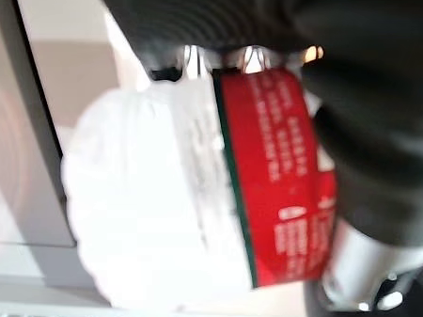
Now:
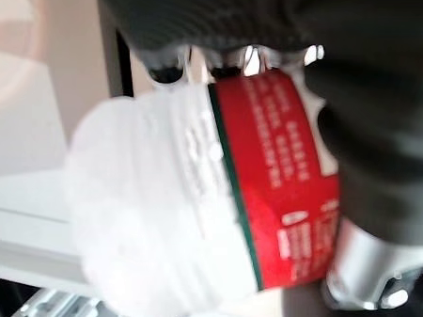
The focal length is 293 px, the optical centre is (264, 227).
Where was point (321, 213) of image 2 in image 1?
moved
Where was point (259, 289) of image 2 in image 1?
moved
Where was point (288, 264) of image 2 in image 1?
moved
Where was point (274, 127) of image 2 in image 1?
moved
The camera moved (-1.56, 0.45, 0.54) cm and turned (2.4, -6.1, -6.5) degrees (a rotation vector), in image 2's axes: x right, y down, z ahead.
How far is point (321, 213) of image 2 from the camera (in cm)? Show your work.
Same point in image 1: it moved, so can't triangulate
Depth ≈ 8.1 cm
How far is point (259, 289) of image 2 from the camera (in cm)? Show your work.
Same point in image 1: it moved, so can't triangulate
Depth ≈ 9.4 cm
